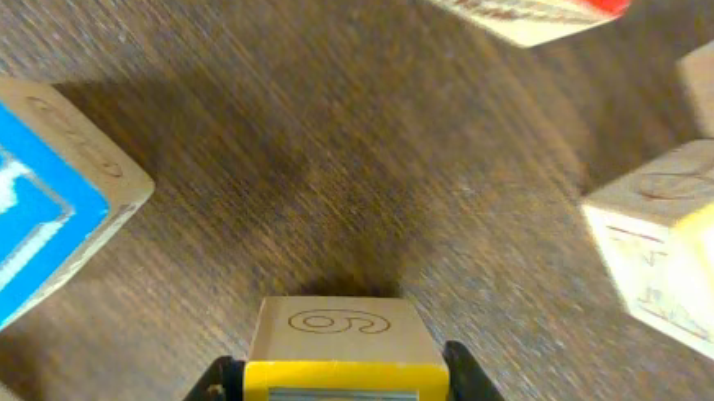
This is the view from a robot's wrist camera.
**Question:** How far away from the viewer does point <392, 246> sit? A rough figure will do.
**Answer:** 12 cm

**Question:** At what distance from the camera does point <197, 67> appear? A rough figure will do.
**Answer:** 11 cm

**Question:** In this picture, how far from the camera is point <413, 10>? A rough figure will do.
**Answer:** 11 cm

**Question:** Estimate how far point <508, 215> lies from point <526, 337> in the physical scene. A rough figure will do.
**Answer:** 3 cm

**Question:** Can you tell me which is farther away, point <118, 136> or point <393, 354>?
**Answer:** point <118, 136>

